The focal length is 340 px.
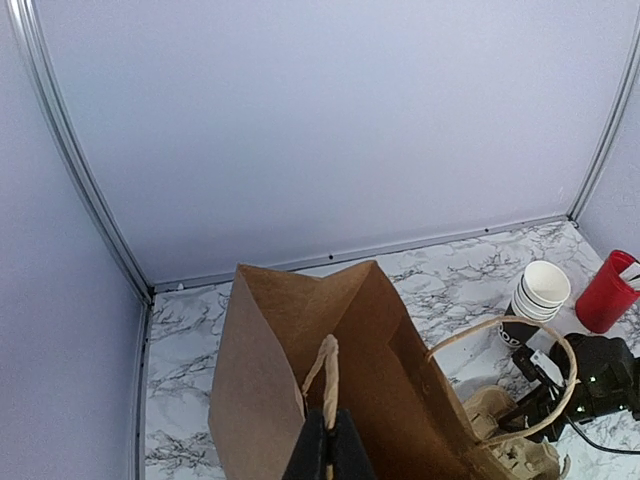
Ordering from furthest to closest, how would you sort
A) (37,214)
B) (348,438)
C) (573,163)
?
(573,163)
(37,214)
(348,438)

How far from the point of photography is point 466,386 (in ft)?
1.679

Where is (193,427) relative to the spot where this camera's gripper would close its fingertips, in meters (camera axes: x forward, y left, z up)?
(0.381, 0.219, -0.245)

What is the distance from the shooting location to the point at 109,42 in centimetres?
36.3

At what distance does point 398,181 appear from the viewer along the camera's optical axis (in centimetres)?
65.5

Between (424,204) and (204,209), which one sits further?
(424,204)

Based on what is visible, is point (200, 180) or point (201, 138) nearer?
point (201, 138)

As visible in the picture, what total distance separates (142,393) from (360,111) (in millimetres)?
643

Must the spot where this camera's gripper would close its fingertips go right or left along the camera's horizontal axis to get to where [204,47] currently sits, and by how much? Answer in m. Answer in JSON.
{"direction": "left", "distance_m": 0.178}

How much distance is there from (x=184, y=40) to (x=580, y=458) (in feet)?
3.000

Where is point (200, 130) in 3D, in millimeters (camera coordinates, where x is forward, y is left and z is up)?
(502, 204, 189)

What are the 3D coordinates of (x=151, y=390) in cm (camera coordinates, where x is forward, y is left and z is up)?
(51.6, 31.5, -25.9)

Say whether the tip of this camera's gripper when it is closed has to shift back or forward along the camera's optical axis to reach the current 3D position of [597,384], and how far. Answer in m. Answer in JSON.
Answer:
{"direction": "forward", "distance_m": 0.196}

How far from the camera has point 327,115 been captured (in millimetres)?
533

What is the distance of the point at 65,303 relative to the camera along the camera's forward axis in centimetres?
40.7

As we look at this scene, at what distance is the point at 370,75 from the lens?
1.624 ft

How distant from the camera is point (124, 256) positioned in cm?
61.1

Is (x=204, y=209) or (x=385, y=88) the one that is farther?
(x=204, y=209)

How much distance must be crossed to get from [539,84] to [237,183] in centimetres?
63.8

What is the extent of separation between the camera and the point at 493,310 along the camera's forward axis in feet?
2.034

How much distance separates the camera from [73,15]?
314mm

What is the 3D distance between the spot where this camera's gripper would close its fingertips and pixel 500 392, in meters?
0.489

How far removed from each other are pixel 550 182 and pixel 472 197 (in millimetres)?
258

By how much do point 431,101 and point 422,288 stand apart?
36.6cm

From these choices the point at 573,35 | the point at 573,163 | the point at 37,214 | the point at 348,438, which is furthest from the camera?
the point at 573,163

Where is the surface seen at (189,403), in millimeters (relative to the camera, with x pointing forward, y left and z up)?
(504, 234, -268)

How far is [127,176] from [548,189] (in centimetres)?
97.6
